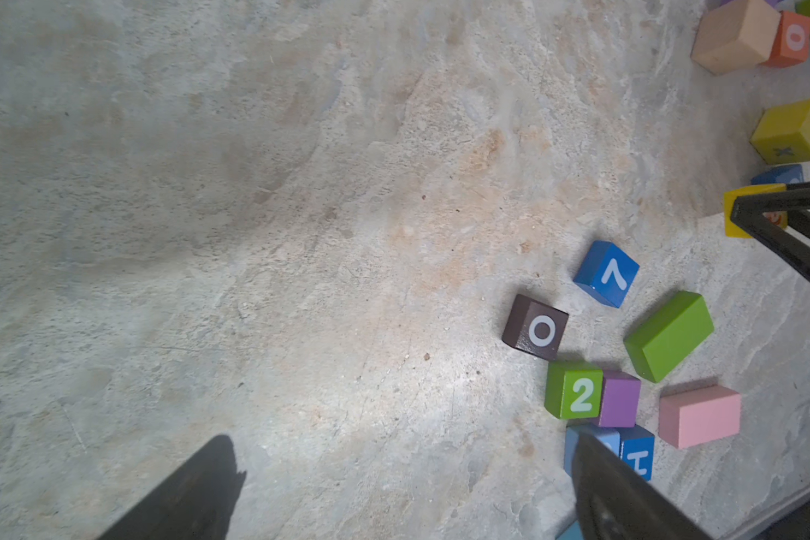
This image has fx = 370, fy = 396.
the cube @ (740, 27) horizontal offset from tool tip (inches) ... 8.1 right
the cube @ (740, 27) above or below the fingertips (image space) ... above
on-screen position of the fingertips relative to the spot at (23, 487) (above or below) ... above
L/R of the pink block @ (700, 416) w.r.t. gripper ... right
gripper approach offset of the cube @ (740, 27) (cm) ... 19.5
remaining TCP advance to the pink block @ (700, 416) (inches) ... 4.5
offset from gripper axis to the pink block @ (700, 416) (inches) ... 8.1 right and 5.2 down
